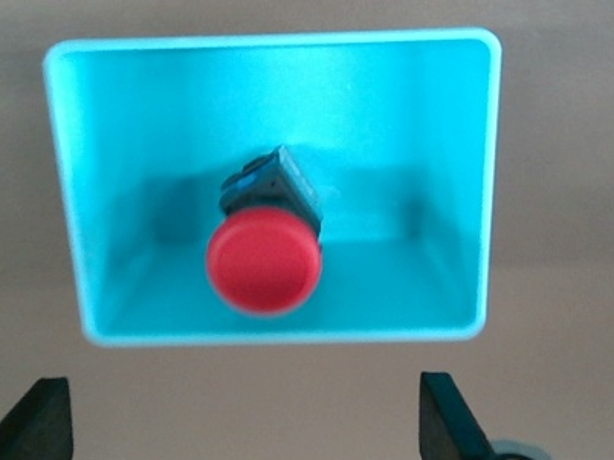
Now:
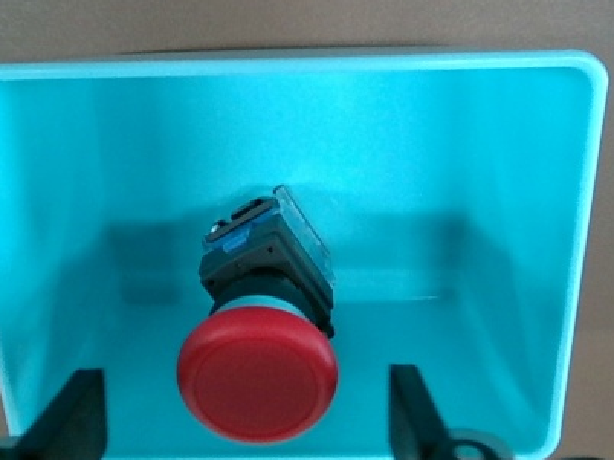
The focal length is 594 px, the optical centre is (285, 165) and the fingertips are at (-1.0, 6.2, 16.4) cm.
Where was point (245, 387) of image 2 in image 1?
[254, 268]
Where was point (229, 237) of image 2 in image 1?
[241, 179]
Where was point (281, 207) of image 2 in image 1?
[281, 158]
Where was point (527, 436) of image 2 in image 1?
[463, 316]
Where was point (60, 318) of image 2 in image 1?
[114, 238]
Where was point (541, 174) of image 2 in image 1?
[465, 122]
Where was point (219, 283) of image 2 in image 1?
[234, 208]
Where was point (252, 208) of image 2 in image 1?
[259, 160]
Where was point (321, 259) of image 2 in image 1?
[312, 200]
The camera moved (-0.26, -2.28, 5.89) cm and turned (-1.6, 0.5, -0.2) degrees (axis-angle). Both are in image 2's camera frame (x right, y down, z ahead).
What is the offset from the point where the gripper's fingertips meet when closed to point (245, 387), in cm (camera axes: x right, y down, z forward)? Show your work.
Same point in image 1: (254, 268)
Lens distortion: small
With the camera's turn undone = (254, 268) rotated by (1.6, -0.5, 0.2) degrees = (249, 251)
Disparity in y = 251 - 387 = -136 px
Pixels from centre = 251 - 165 = 86 px
Depth = (focal length * move down - pixels from centre * move ahead) / disparity = (594 * (-2.28) - 86 * 5.89) / (-136) = (-1354.32 - 506.54) / (-136) = -1860.86 / (-136) = 13.7 cm
Right of the camera = (x - centre x) * depth / focal length = (245 - 285) * 13.7 / 594 = -0.9 cm
Down from the camera = (y - centre y) * depth / focal length = (387 - 165) * 13.7 / 594 = 5.1 cm
Offset = (right, down, depth) - fingertips = (-0.9, 5.1, 13.7) - (-1.0, 6.2, 16.4) = (0.1, -1.1, -2.7) cm
Between the fingers? maybe
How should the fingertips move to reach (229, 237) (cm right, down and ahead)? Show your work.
Same point in image 1: (241, 179)
Lens distortion: small
With the camera's turn undone = (241, 179) rotated by (1.6, -0.5, 0.2) degrees = (236, 162)
Disparity in y = 162 - 237 = -75 px
Pixels from centre = 162 - 165 = -3 px
Depth = (focal length * move down - pixels from centre * move ahead) / disparity = (594 * (-2.28) - (-3) * 5.89) / (-75) = (-1354.32 - (-17.67)) / (-75) = -1336.65 / (-75) = 17.8 cm
Right of the camera = (x - centre x) * depth / focal length = (229 - 285) * 17.8 / 594 = -1.7 cm
Down from the camera = (y - centre y) * depth / focal length = (237 - 165) * 17.8 / 594 = 2.2 cm
Offset = (right, down, depth) - fingertips = (-1.7, 2.2, 17.8) - (-1.0, 6.2, 16.4) = (-0.7, -4.0, 1.4) cm
Between the fingers? no
